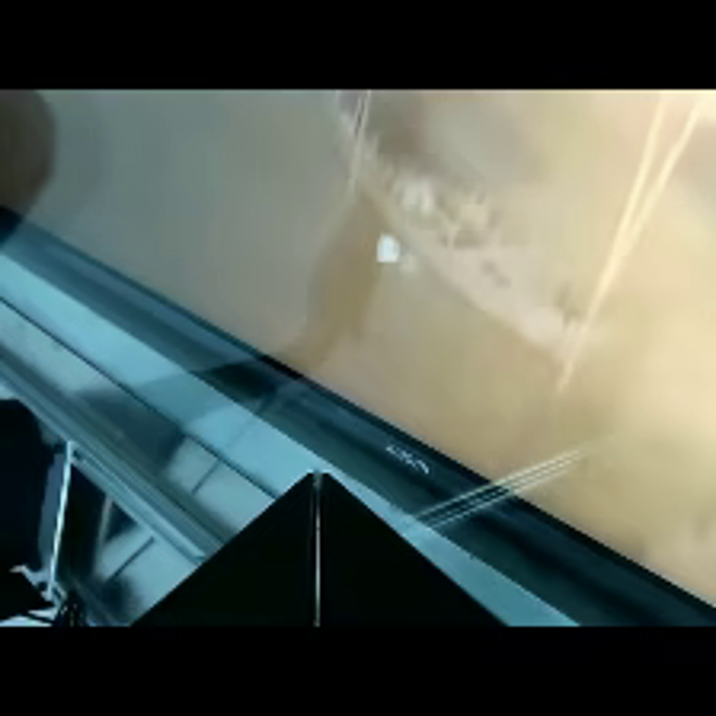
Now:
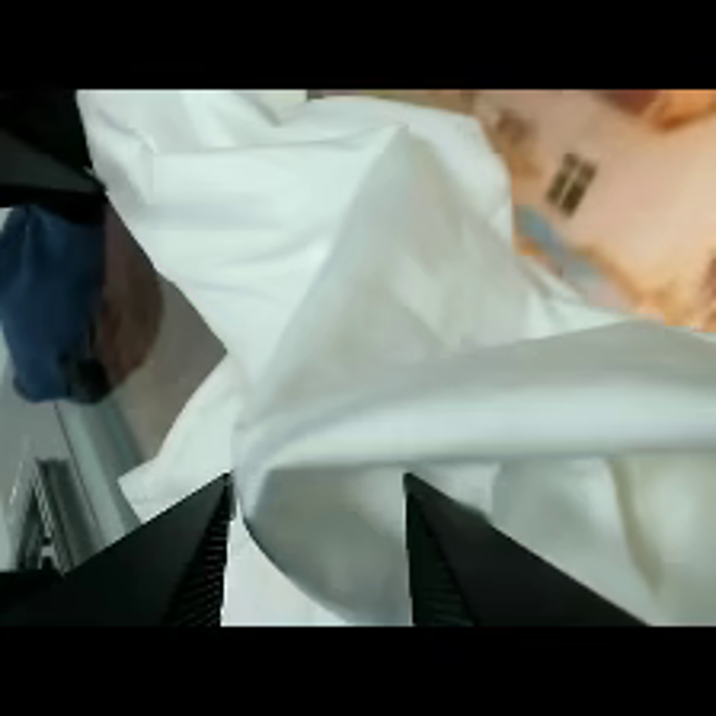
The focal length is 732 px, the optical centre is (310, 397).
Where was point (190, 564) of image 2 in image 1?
on the gripper
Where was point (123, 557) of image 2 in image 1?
on the gripper
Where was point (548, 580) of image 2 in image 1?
on the gripper
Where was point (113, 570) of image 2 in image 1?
on the gripper
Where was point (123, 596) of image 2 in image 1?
on the gripper
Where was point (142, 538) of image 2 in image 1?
on the gripper
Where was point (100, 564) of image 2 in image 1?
on the gripper
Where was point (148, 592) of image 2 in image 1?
on the gripper
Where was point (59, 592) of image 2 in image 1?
on the gripper
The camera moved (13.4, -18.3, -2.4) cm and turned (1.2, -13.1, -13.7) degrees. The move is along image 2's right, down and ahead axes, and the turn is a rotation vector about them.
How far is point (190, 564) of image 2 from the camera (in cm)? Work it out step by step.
Same point in image 1: it moves with the camera, so can't triangulate
Estimated depth ~ 15.1 cm
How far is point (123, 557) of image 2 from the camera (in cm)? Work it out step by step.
Same point in image 1: it moves with the camera, so can't triangulate
Estimated depth ~ 14.2 cm
